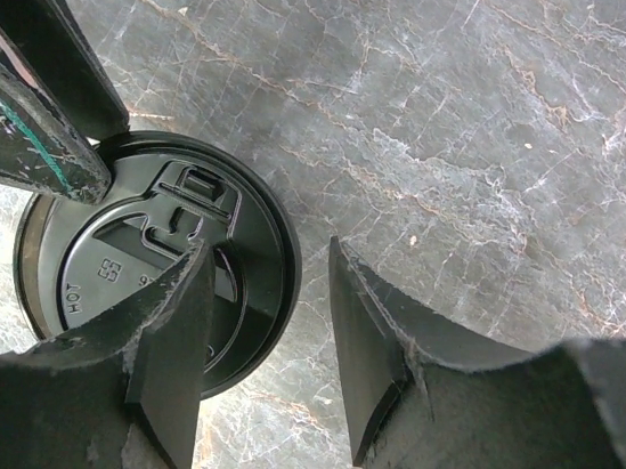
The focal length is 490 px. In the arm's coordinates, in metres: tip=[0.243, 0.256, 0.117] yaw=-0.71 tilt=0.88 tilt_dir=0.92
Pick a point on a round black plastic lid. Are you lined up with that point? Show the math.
Round black plastic lid: pixel (95, 251)
Going straight down, the gripper lands at: (271, 250)
Error right in the image ≈ -0.056 m
Error up in the image ≈ -0.001 m
Image right, in the arm's axes = (cos(yaw), sin(yaw)) = (cos(-0.71), sin(-0.71)) = (0.758, -0.652)
Image up, in the arm's axes = (-sin(yaw), cos(yaw)) = (0.652, 0.758)
Move = error right × image right + error up × image up = -0.056 × (0.758, -0.652) + (-0.001) × (0.652, 0.758) = (-0.043, 0.036) m
Target = tip + move = (0.243, 0.256) + (-0.043, 0.036) = (0.200, 0.292) m
Distance to move = √((-0.043)² + 0.036²) = 0.056 m
Lined up (within 0.02 m)? 0.056 ≥ 0.02, so no
